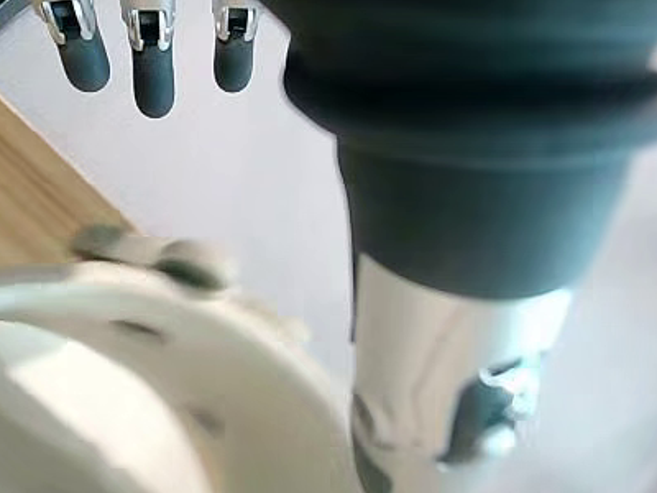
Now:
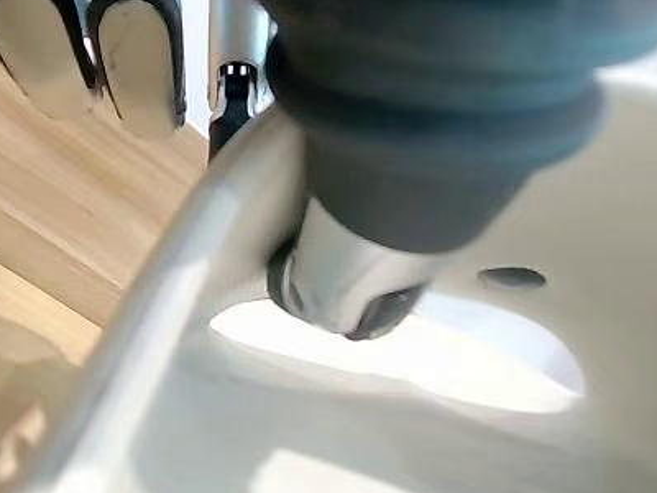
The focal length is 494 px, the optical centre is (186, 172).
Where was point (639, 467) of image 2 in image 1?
out of view
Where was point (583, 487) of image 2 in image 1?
out of view
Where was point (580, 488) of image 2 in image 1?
out of view
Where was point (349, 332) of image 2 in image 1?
on the gripper
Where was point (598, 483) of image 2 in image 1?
out of view
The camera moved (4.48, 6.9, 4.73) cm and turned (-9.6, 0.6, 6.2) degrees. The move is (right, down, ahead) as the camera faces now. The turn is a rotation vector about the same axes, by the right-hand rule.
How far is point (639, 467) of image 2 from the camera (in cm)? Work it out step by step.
In image 1: out of view, so can't triangulate
Estimated depth: about 15.6 cm
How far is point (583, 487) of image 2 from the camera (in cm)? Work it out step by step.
In image 1: out of view, so can't triangulate
Estimated depth: about 15.8 cm
